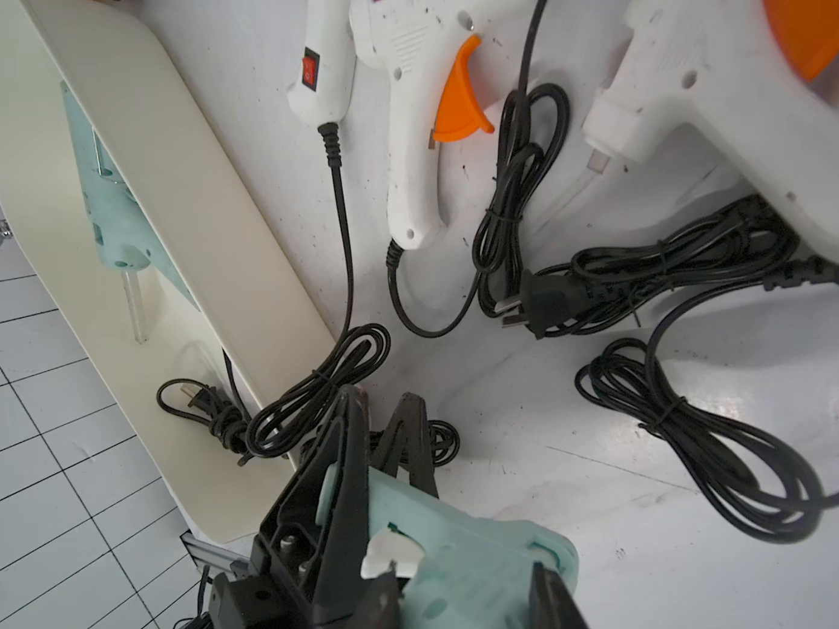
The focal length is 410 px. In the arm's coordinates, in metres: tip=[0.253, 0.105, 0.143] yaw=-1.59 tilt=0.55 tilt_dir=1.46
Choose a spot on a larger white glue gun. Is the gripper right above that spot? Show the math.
Larger white glue gun: at (413, 39)
Going straight down, the gripper lands at: (600, 397)
Error right in the image ≈ -0.094 m
Error up in the image ≈ 0.131 m
Image right, in the arm's axes = (cos(yaw), sin(yaw)) = (cos(-1.59), sin(-1.59)) = (-0.019, -1.000)
Image up, in the arm's axes = (-sin(yaw), cos(yaw)) = (1.000, -0.019)
Move = error right × image right + error up × image up = -0.094 × (-0.019, -1.000) + 0.131 × (1.000, -0.019) = (0.133, 0.092) m
Goal = tip + move = (0.253, 0.105) + (0.133, 0.092) = (0.386, 0.197) m
Distance to move = √(0.133² + 0.092²) = 0.162 m
Lined up (within 0.02 m)? 0.162 ≥ 0.02, so no
